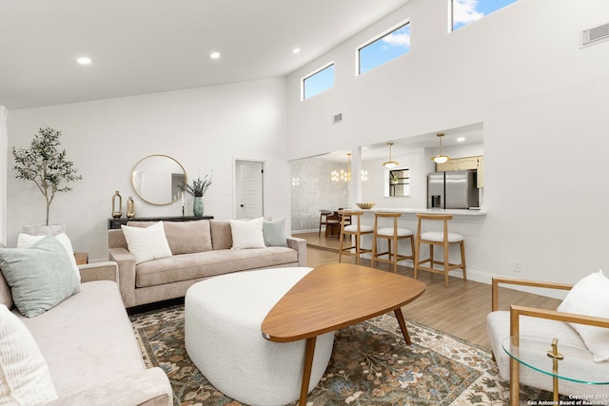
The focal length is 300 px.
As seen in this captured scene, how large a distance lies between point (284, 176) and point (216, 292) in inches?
212

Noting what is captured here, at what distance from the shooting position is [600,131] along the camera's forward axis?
2936 mm

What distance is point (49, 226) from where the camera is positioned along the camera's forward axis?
4.10m

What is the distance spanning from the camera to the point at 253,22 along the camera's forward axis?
390cm

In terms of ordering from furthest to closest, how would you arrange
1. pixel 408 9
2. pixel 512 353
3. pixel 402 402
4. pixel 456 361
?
pixel 408 9
pixel 456 361
pixel 402 402
pixel 512 353

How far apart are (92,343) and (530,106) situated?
4.35 metres

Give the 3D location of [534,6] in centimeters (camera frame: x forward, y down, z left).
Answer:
(333, -217, -253)

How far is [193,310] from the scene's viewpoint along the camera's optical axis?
73.5 inches

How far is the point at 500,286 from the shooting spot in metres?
3.60

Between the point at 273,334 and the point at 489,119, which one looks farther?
the point at 489,119

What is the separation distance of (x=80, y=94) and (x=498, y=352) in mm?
5760

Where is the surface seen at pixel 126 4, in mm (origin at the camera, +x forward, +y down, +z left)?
(2703, -1780, 1597)

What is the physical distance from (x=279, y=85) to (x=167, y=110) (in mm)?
2695

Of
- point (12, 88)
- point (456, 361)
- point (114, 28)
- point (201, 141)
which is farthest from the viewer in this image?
point (201, 141)

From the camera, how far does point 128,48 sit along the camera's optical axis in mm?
3457

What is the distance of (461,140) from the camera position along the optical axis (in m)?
6.43

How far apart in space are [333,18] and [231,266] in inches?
155

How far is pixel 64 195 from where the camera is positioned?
4.79 metres

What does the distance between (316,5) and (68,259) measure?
400 cm

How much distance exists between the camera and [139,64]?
4.02 m

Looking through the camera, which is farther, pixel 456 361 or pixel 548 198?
pixel 548 198

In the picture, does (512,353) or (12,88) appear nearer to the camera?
(512,353)

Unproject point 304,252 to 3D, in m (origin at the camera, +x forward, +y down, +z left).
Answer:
(3.89, 0.64, 0.01)
